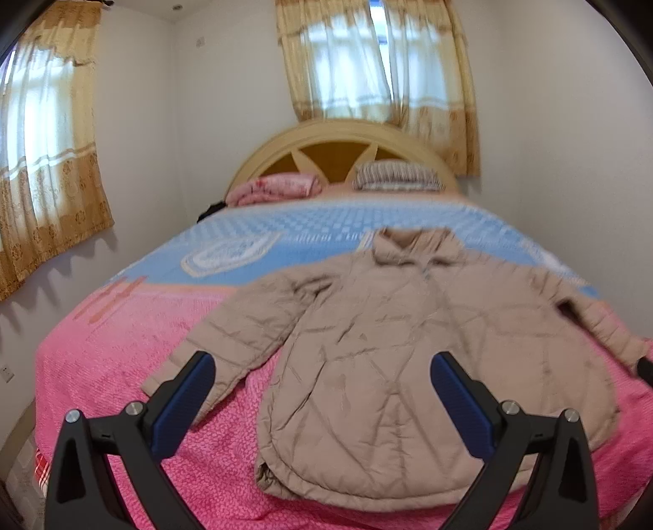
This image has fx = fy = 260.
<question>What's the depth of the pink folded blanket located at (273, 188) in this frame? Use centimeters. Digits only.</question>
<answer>147.5</answer>
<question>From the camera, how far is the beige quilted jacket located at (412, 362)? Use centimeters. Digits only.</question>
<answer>27.3</answer>
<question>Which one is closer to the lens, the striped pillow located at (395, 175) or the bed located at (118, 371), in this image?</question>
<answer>bed</answer>
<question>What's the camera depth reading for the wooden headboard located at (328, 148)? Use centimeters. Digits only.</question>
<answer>181.9</answer>
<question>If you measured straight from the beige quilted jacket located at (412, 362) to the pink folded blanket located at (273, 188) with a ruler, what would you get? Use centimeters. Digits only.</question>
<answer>139.6</answer>
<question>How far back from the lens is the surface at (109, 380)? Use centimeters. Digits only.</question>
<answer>28.3</answer>
